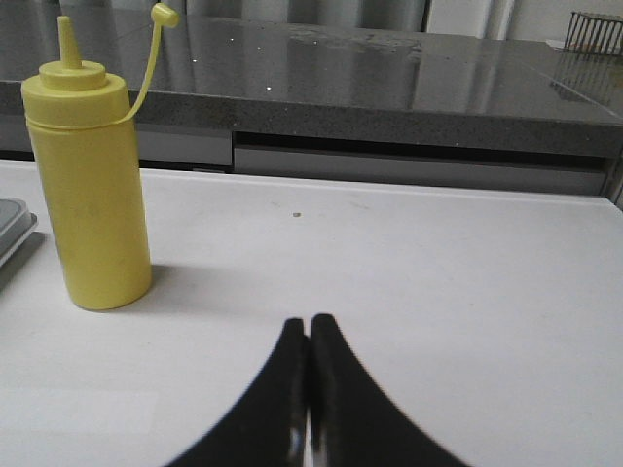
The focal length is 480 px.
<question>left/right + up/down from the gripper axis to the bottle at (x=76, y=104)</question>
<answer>left by 142 millimeters, then up by 36 millimeters</answer>
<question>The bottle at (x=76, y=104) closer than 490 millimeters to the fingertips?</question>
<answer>yes</answer>
